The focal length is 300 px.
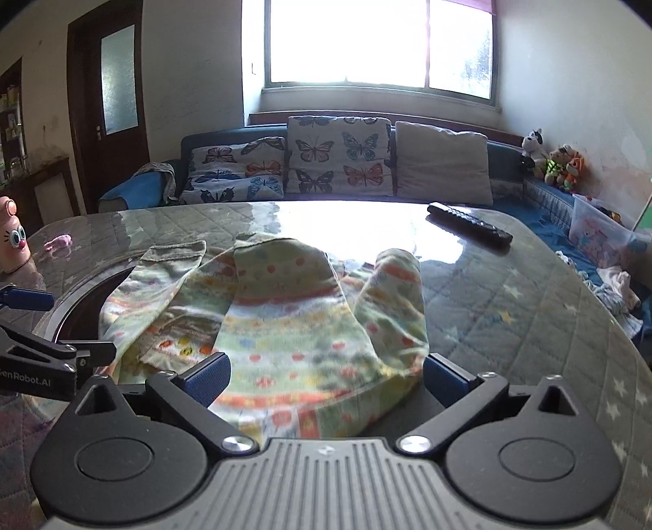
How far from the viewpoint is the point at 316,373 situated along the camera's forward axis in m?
0.211

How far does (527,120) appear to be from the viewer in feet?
5.584

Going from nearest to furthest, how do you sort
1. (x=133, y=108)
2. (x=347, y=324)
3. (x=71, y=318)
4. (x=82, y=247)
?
(x=347, y=324) < (x=71, y=318) < (x=82, y=247) < (x=133, y=108)

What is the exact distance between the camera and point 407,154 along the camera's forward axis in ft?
5.321

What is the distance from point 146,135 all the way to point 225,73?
2.485 feet

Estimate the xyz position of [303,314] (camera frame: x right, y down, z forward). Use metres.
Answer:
(-0.020, 0.029, 0.279)

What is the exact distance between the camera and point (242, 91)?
1654 millimetres

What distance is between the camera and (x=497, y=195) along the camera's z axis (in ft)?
5.476

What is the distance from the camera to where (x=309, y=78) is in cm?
220.5

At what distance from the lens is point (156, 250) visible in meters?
0.409

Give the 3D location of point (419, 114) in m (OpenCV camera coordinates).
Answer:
(0.787, -1.413, 2.189)

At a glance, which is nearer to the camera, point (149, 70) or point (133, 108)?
point (149, 70)

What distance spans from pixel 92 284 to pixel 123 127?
2.585 metres

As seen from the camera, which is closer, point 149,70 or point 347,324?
point 347,324

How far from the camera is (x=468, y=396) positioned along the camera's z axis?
0.244 feet

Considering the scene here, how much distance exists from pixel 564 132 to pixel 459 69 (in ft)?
4.073

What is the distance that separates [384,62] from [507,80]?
1.115 metres

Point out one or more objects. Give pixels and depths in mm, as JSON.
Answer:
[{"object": "quilted table", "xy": [509, 294], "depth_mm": 321}]
